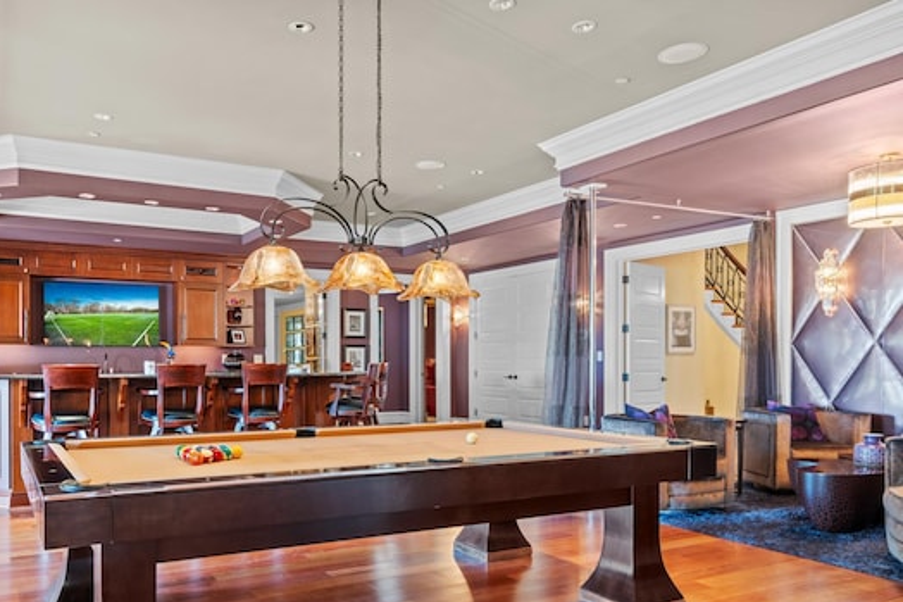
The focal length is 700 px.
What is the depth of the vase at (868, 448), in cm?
472.3
